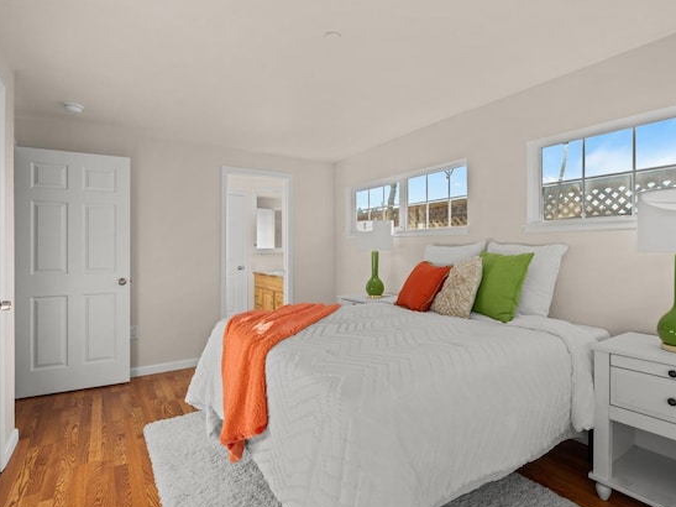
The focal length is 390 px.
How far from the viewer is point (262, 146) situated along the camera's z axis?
4.44 m

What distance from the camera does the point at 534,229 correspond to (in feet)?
9.15

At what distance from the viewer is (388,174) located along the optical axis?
4.26 metres

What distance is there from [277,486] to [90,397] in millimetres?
2604

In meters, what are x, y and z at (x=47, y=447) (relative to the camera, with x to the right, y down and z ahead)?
(-1.83, 1.22, 2.55)

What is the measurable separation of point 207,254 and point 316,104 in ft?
6.92

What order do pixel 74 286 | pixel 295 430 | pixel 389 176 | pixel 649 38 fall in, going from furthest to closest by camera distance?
pixel 389 176, pixel 74 286, pixel 649 38, pixel 295 430

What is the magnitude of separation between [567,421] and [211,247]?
364 cm

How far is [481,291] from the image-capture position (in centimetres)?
261

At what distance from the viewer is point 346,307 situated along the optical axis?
291cm

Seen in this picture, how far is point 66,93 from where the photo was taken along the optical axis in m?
3.05

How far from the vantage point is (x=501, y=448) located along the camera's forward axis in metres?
1.68

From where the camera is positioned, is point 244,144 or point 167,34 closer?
point 167,34

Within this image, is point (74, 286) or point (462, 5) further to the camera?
point (74, 286)

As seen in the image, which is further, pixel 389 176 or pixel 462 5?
pixel 389 176

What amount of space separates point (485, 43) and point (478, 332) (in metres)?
1.63

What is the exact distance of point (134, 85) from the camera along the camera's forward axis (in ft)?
9.45

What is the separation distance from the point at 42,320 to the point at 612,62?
15.5ft

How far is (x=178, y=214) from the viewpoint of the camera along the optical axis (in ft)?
13.8

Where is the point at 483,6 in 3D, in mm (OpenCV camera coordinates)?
(710, -1197, 1886)

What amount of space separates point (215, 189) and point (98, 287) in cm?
151

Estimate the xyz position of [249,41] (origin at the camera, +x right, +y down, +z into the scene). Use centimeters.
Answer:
(-50, -120, 225)

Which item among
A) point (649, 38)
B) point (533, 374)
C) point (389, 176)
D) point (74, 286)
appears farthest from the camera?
point (389, 176)
